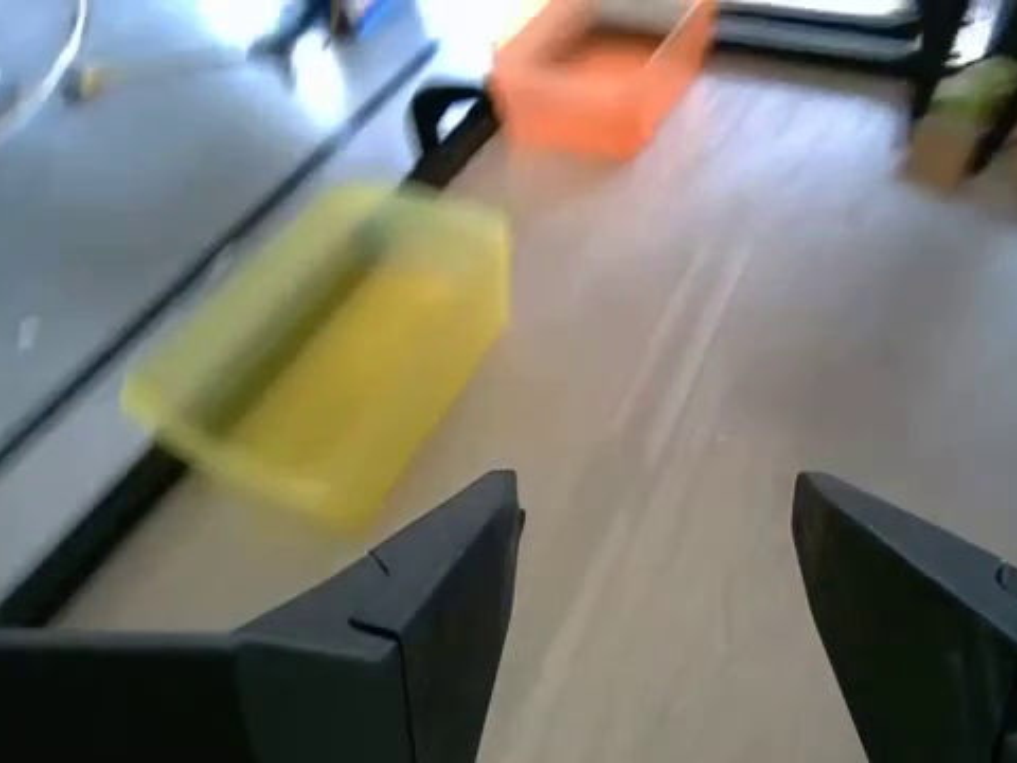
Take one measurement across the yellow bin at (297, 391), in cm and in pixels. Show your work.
Physical span ≈ 13.6 cm
Edges: (242, 267), (444, 411)
Apparent span = √((444 - 242)² + (411 - 267)²) = 248 px
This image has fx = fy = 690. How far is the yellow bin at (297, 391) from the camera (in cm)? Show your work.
Distance from the camera = focal length × physical span / apparent span = 690 × 13.6 / 248 = 37.8 cm
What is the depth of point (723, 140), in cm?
51.1
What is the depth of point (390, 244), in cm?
43.6
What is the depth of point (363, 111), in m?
2.248
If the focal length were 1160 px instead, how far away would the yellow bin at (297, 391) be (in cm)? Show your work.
Distance from the camera = focal length × physical span / apparent span = 1160 × 13.6 / 248 = 63.6 cm
